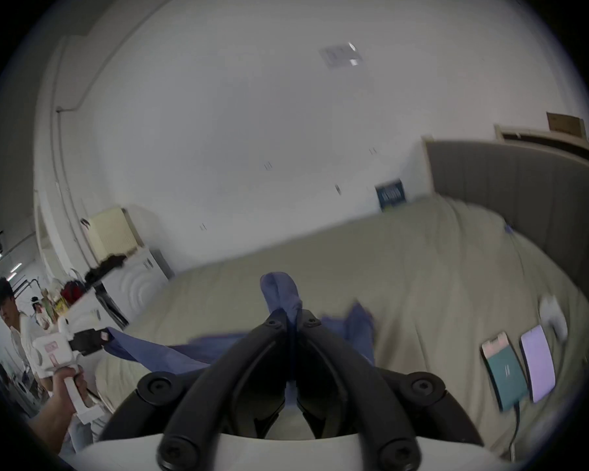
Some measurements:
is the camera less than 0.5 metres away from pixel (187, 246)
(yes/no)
No.

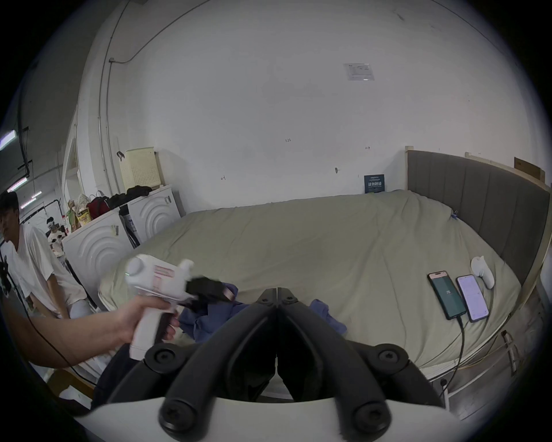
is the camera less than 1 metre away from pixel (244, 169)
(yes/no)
No.

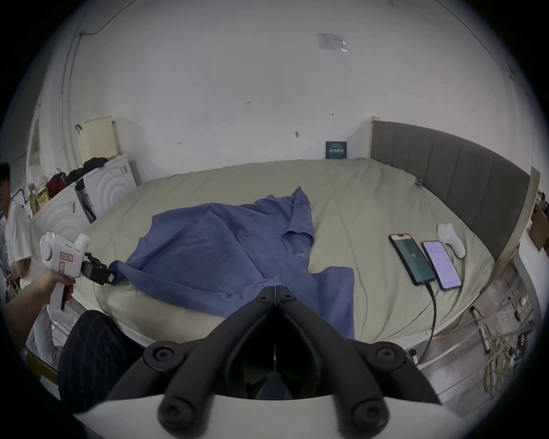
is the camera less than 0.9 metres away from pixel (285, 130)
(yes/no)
No.

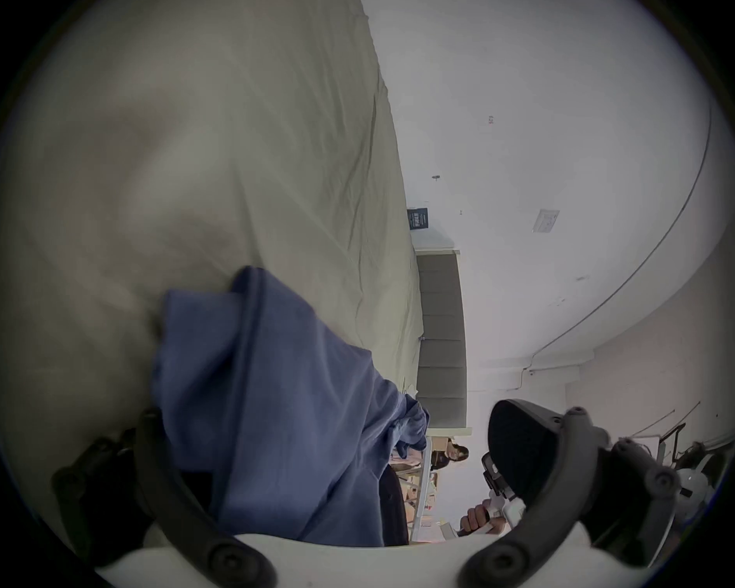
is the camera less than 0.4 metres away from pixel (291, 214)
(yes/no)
Yes.

